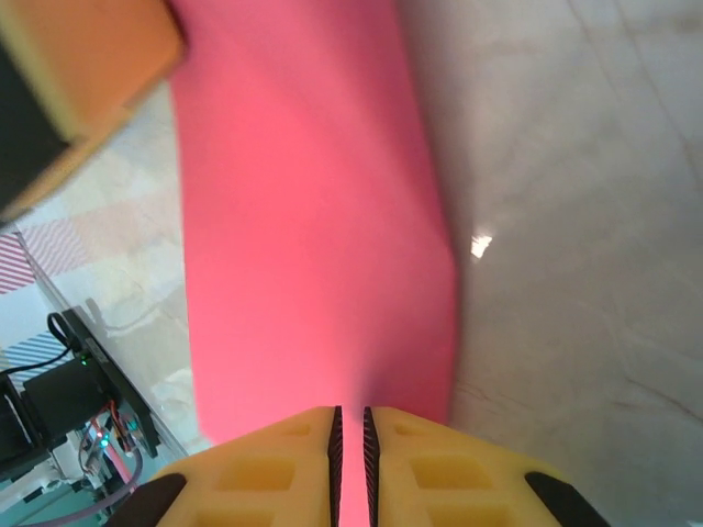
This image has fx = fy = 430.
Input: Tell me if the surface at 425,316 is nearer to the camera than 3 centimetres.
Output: No
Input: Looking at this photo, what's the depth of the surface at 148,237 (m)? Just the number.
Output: 0.19
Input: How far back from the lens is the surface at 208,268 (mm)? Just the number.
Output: 133
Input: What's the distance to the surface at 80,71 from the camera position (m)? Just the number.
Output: 0.09
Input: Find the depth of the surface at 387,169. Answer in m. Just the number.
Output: 0.07
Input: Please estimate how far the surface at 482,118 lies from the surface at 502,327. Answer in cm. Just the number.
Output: 3
